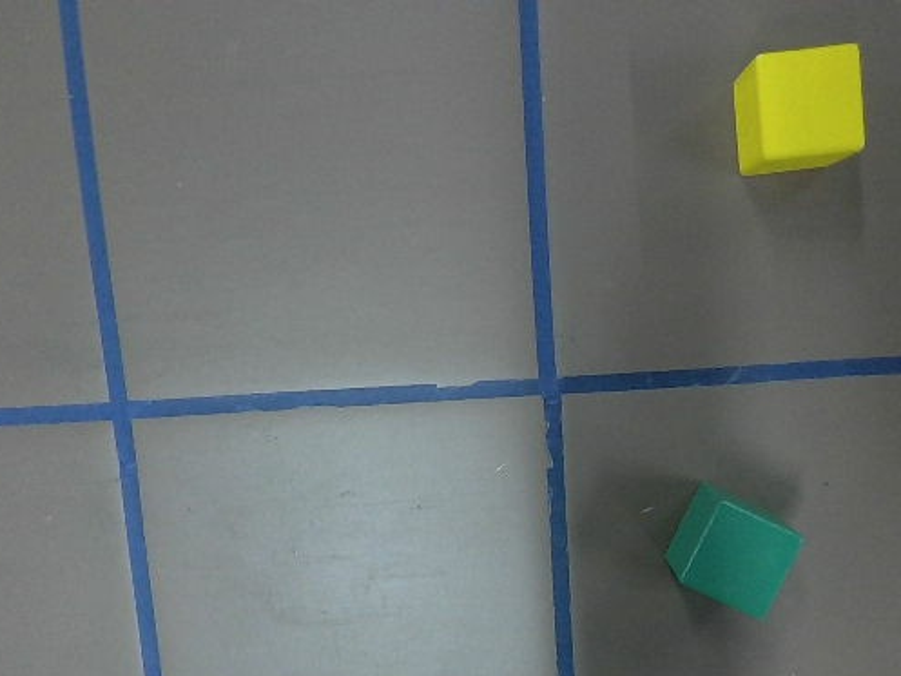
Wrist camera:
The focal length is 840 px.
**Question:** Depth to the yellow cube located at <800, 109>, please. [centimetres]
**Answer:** 40.5 centimetres

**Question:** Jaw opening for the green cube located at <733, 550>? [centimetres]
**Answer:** 6.4 centimetres

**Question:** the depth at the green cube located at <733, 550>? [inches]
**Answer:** 17.1 inches

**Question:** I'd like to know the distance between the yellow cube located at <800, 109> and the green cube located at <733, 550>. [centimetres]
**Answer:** 22.0 centimetres

